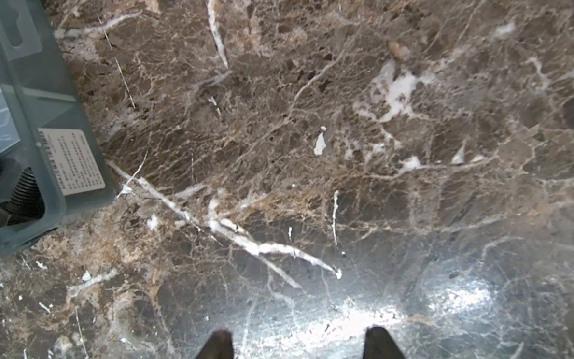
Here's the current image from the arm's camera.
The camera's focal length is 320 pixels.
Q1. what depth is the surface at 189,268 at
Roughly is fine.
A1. It's about 0.20 meters away.

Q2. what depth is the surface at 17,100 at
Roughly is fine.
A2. It's about 0.16 meters away.

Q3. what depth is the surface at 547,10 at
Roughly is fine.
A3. It's about 0.14 meters away.

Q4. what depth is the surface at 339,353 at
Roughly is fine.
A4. It's about 0.19 meters away.

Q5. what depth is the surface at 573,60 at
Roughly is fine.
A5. It's about 0.14 meters away.

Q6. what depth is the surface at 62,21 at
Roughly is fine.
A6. It's about 0.21 meters away.

